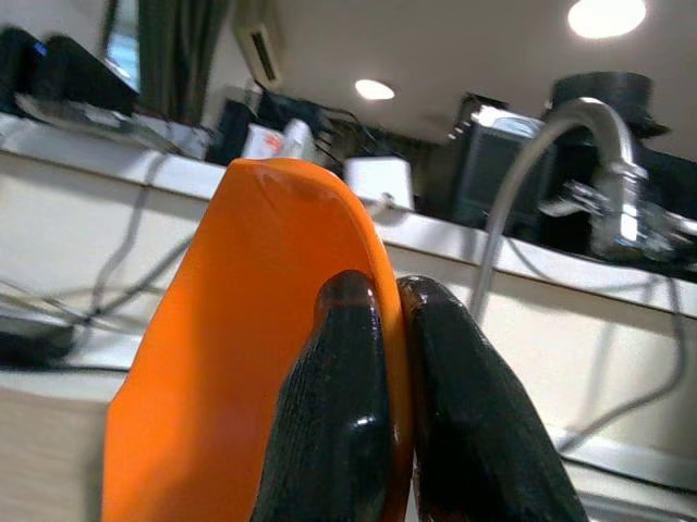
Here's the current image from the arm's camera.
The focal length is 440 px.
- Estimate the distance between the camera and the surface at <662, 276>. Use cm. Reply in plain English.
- It's about 48 cm away.
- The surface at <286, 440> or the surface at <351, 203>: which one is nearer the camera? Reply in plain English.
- That's the surface at <286, 440>.
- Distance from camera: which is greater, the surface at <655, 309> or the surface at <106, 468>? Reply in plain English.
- The surface at <655, 309> sits farther back.
